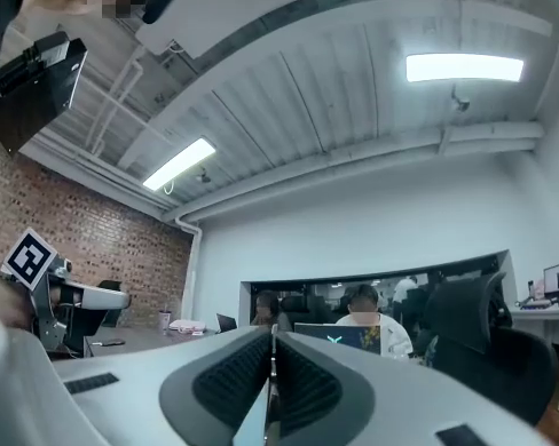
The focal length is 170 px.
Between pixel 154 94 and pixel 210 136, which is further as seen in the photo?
pixel 210 136

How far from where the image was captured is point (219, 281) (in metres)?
2.364

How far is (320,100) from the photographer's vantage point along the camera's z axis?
149.1cm

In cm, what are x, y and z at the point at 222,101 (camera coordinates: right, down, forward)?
(-53.6, -119.3, 145.7)

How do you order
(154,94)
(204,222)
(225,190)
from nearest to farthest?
(154,94)
(225,190)
(204,222)

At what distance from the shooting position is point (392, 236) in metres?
1.676

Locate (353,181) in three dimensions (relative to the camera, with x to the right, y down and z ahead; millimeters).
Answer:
(924, -532, 2068)

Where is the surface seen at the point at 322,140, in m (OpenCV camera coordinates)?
(0.506, -0.983, 1.930)

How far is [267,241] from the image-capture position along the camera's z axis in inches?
90.93

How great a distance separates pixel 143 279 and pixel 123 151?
1.811 meters

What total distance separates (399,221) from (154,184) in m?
2.724

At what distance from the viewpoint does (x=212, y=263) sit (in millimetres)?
2538

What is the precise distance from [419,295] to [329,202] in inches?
59.13

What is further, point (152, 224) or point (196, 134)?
point (152, 224)

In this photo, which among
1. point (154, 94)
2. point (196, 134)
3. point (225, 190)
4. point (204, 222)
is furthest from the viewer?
point (204, 222)

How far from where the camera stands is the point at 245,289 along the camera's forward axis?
2273 millimetres

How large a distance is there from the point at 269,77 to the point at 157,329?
237.6 cm

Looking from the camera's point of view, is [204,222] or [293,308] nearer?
[293,308]

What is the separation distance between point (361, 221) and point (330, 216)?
1.206 ft

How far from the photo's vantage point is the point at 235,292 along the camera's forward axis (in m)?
2.202

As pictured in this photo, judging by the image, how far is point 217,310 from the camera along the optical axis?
7.189 ft

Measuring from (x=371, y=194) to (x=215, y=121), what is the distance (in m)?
1.921

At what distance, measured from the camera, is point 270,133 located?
6.063 feet
